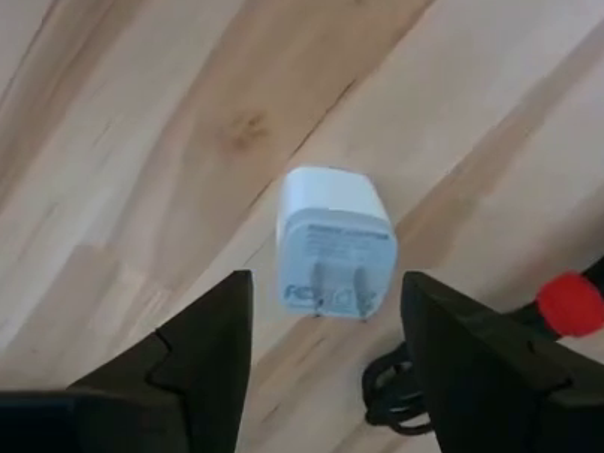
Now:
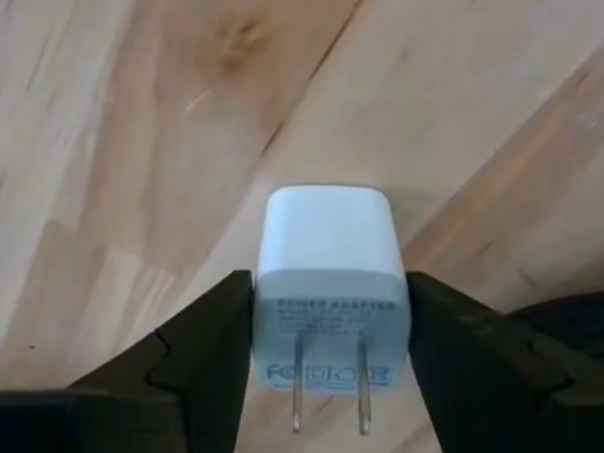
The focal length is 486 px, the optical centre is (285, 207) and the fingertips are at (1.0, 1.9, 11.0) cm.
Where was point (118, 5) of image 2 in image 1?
[171, 99]
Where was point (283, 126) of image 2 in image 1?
[274, 179]
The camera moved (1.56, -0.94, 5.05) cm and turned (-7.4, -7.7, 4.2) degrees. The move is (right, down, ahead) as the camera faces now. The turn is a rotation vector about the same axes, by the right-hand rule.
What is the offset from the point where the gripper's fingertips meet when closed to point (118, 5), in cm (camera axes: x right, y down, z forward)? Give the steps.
Match in image 1: (171, 99)
Lens distortion: small
Without the rotation = (171, 99) rotated by (7.4, 7.7, -4.2) degrees = (225, 41)
Disparity in x = 225 - 118 = 107 px
Pixels from centre = 225 - 285 = -60 px
Depth = (focal length * move right - pixels from centre * move ahead) / disparity = (486 * 1.56 - (-60) * 5.05) / 107 = (758.16 - (-303)) / 107 = 1061.16 / 107 = 9.9 cm
Right of the camera = (x - centre x) * depth / focal length = (118 - 285) * 9.9 / 486 = -3.4 cm
Down from the camera = (y - centre y) * depth / focal length = (5 - 207) * 9.9 / 486 = -4.1 cm
From the fingertips = (right, down, depth) - fingertips = (-3.4, -4.1, 9.9) - (1.0, 1.9, 11.0) = (-4.4, -6.0, -1.1) cm
Would the fingertips close on that exact spot? no
